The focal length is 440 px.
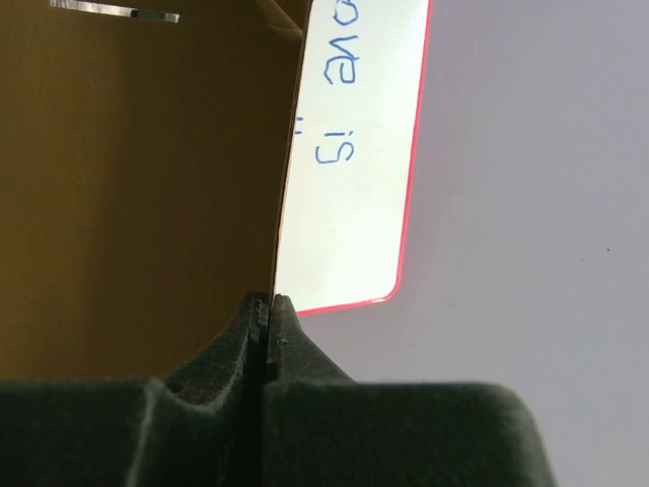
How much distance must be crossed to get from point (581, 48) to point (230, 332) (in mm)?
609

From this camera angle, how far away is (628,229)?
540 millimetres

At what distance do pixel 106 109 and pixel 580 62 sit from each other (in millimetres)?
562

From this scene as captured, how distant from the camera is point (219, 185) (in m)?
0.19

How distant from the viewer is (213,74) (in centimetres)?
18.9

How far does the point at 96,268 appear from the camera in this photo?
0.18 meters

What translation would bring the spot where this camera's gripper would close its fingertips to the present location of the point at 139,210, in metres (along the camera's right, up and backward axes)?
(-0.062, 0.034, -0.036)

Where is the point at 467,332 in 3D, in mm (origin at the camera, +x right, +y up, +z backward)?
(184, -115, -584)

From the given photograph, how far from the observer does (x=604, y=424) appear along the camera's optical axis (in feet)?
1.81

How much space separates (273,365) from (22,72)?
18.9cm

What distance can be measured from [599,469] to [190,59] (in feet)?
2.11

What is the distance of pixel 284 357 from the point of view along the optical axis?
0.286 feet

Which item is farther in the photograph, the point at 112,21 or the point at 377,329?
the point at 377,329

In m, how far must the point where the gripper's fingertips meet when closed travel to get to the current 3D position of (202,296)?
0.05

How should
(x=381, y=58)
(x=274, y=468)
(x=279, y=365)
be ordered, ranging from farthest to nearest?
(x=381, y=58), (x=279, y=365), (x=274, y=468)

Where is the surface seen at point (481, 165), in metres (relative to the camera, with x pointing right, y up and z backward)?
(0.197, 0.098, -0.575)

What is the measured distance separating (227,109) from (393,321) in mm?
462

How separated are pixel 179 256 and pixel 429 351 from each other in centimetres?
47.6

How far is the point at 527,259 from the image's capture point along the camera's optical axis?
56.6 cm

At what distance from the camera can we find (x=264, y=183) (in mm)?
185

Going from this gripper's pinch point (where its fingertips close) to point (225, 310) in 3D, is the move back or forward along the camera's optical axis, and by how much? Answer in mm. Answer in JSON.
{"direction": "forward", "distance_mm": 35}

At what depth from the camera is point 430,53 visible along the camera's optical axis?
1.905ft

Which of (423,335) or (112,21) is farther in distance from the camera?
(423,335)

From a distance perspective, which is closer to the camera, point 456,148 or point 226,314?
point 226,314

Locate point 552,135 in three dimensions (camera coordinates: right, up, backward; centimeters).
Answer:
(27.4, 13.1, -55.6)

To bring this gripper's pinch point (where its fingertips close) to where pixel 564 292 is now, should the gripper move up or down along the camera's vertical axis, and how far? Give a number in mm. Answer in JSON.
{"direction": "down", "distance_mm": 40}

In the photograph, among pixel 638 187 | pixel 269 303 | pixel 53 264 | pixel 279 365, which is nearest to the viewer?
pixel 279 365
